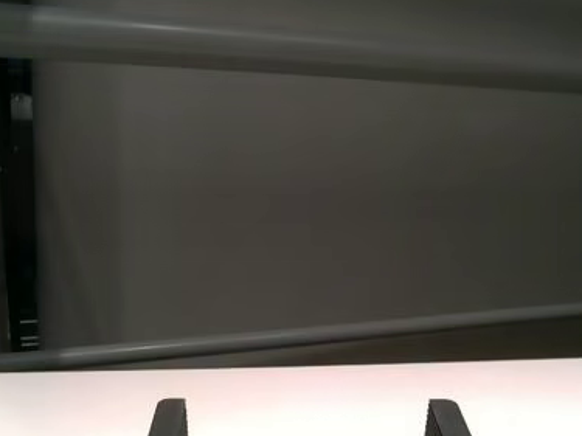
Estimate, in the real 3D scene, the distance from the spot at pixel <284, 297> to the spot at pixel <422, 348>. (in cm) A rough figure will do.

About 30 cm

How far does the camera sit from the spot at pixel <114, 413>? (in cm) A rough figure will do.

About 39 cm

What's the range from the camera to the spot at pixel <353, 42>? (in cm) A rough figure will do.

About 66 cm

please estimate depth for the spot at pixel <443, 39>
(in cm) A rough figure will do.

About 94 cm

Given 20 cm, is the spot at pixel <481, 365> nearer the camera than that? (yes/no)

No

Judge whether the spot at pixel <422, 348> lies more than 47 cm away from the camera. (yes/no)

Yes

